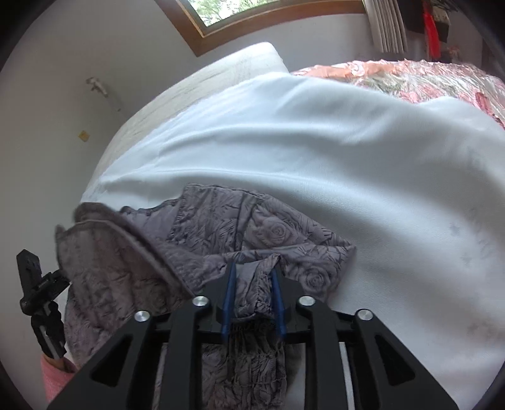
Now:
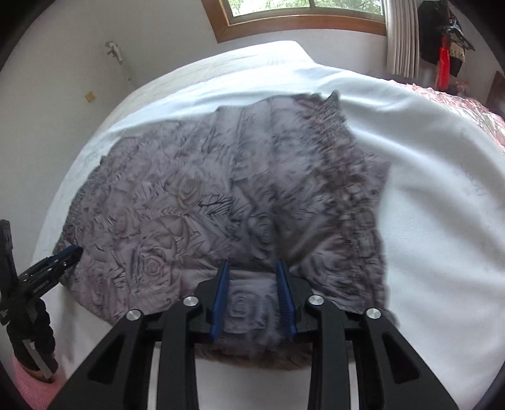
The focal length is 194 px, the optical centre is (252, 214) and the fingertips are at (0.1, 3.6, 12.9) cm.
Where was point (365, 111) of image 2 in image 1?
[330, 145]
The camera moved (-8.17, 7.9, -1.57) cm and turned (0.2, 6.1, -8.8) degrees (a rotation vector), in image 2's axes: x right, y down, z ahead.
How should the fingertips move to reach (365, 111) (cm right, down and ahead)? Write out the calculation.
In image 1: (330, 145)
Lens distortion: too large to triangulate
Depth by eye ≈ 19.9 cm
Right of the camera ≈ 14.9 cm
Down from the camera ≈ -13.6 cm
Offset = (right, down, depth) - fingertips = (14.9, -13.6, 19.9) - (0.1, 3.6, 12.9) = (14.8, -17.2, 7.0) cm
Is that point where the fingertips would close? no
